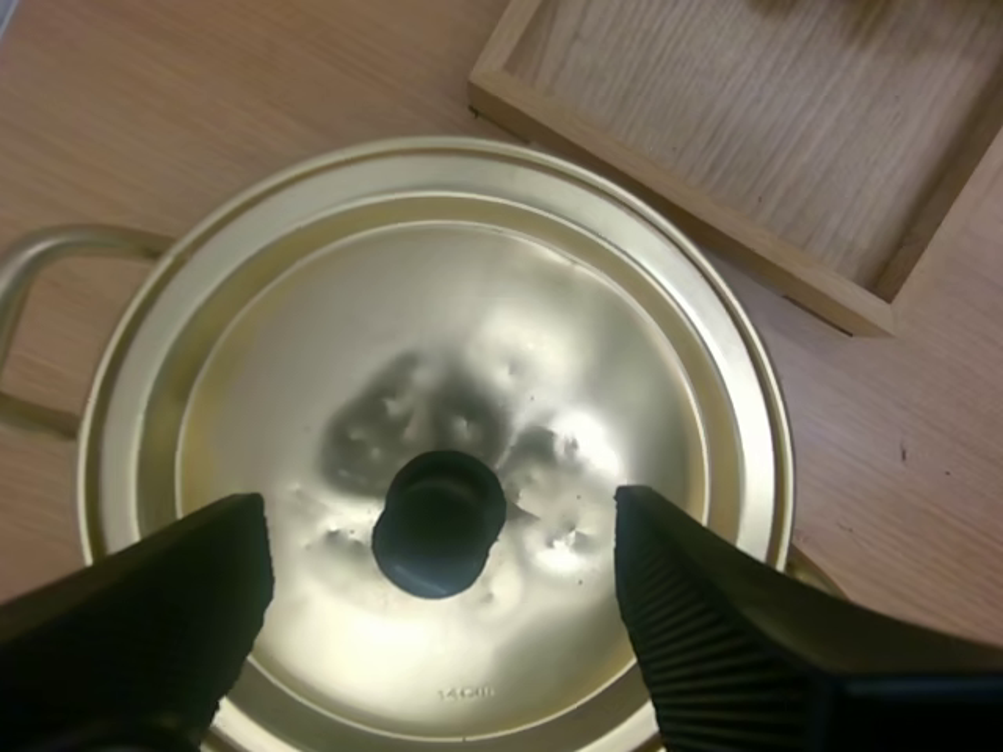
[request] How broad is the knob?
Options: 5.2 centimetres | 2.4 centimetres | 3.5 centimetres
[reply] 2.4 centimetres
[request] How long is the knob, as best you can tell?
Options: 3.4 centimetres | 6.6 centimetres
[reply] 3.4 centimetres
